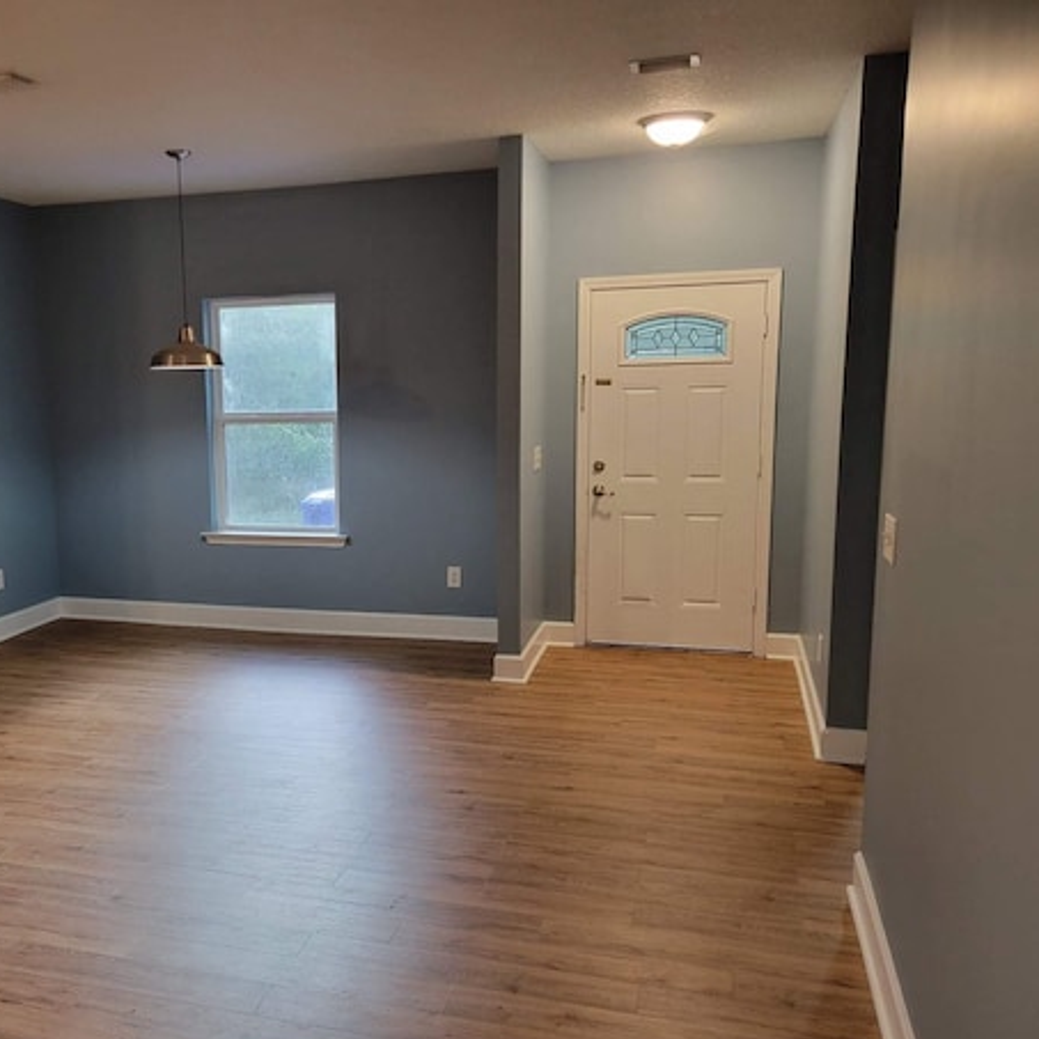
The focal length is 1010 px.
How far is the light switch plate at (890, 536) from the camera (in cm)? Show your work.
Endpoints: (890, 513), (887, 563)
Physical size ≈ 13.1 cm
Size in pixels = sqrt((890 - 887)^2 + (563 - 513)^2) = 50 px
Depth = focal length * physical size / size in pixels = 1010 * 13.1 / 50 = 264.6 cm
